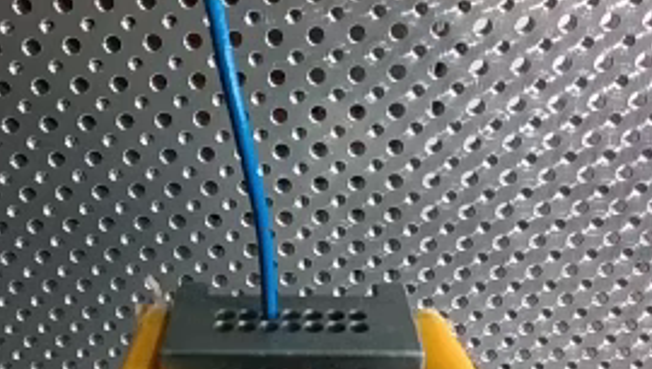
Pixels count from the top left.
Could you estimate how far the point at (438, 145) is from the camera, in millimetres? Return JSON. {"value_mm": 389}
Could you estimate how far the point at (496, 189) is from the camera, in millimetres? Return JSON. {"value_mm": 399}
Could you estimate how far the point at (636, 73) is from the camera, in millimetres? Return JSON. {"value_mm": 375}
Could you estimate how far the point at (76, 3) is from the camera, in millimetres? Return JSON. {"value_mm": 348}
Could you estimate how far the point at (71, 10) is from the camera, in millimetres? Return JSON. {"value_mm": 352}
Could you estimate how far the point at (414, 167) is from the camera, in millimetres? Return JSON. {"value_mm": 394}
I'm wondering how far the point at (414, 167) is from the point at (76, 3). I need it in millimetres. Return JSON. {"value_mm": 190}
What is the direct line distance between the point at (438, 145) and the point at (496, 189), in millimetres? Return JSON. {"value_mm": 41}
